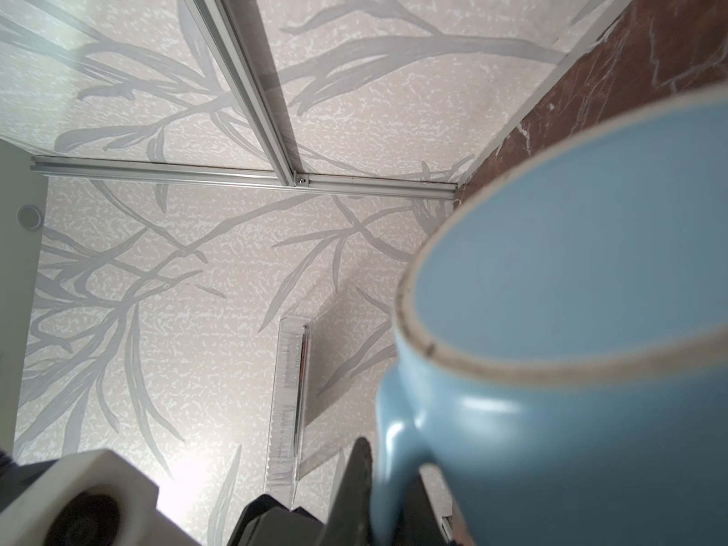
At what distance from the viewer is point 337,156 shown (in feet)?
2.132

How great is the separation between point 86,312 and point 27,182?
28.4cm

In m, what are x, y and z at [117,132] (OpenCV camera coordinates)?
(-0.463, -0.248, 0.603)

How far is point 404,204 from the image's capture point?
767 mm

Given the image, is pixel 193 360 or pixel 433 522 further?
pixel 193 360

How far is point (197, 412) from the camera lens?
0.708m

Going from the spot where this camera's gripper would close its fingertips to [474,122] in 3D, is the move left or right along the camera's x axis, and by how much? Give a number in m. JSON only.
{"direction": "right", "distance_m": 0.182}

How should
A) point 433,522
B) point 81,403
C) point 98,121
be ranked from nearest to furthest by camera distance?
point 433,522 < point 98,121 < point 81,403

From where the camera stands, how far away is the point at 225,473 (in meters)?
0.700

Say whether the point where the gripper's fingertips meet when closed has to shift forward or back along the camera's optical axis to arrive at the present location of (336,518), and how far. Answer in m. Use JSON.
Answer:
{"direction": "back", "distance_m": 0.031}

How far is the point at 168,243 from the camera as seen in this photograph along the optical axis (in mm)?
737

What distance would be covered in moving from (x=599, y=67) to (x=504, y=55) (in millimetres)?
120

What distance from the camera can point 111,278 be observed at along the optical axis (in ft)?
2.381

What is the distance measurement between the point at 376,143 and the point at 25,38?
483 millimetres

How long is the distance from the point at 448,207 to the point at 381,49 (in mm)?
444

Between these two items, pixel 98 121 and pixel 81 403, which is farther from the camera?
pixel 81 403

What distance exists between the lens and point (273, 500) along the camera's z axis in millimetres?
156

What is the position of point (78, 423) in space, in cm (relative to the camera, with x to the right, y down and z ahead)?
(-62.2, 30.8, 69.7)

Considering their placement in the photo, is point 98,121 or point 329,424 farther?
point 329,424

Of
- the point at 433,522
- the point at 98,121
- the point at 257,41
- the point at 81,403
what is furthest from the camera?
the point at 81,403

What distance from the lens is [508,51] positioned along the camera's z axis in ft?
1.209

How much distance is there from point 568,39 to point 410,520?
1.547 feet

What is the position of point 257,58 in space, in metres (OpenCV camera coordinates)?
(-0.137, -0.261, 0.408)

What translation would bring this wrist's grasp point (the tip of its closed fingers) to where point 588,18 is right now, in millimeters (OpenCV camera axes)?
(236, -305, 223)

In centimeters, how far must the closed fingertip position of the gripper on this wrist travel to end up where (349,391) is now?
66.7

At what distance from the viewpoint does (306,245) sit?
2.463ft

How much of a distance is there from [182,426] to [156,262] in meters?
0.352
